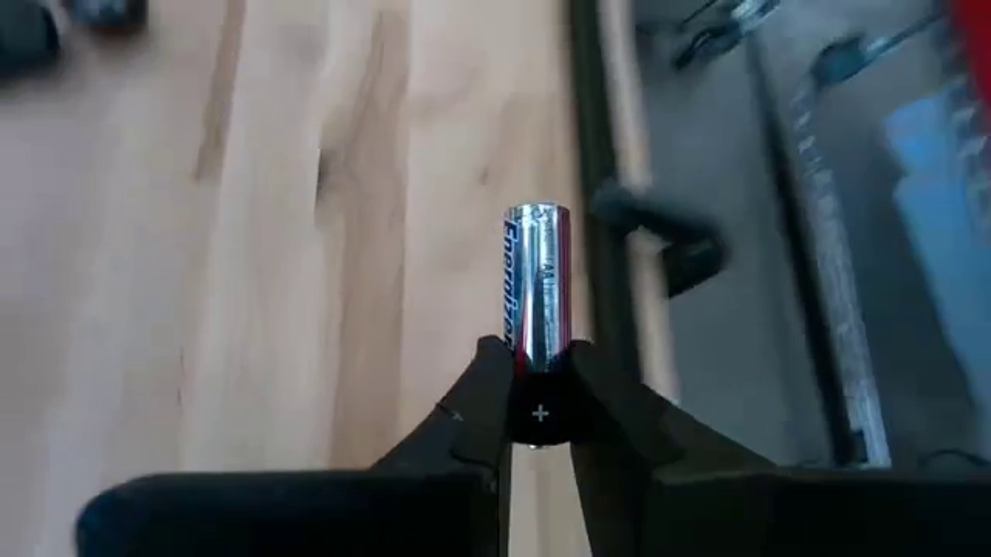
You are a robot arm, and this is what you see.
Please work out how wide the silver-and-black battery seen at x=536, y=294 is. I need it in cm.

1.3 cm.

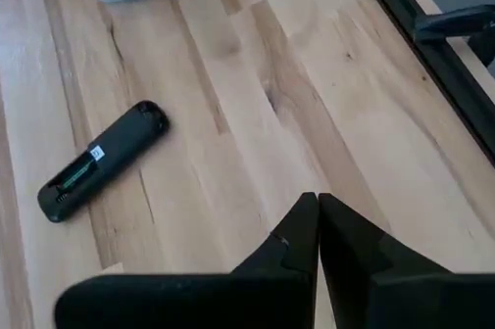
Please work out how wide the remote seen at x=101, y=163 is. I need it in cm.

3.9 cm.

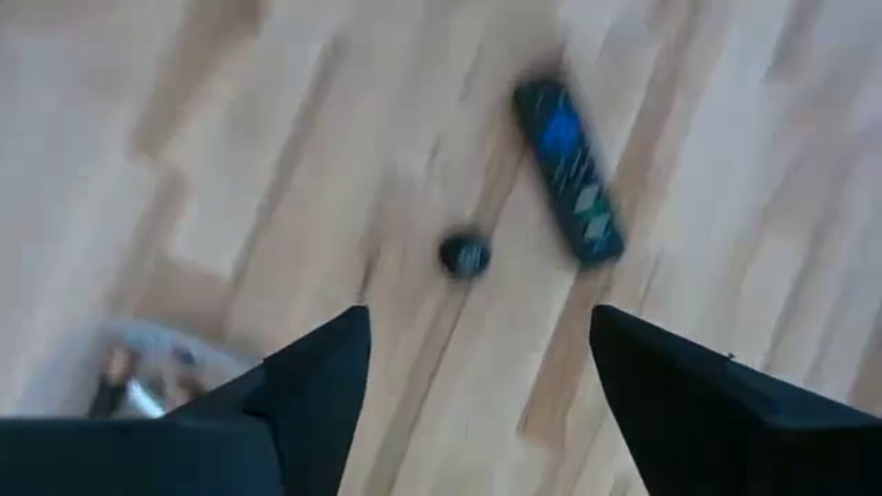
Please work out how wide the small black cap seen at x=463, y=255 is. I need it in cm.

3.3 cm.

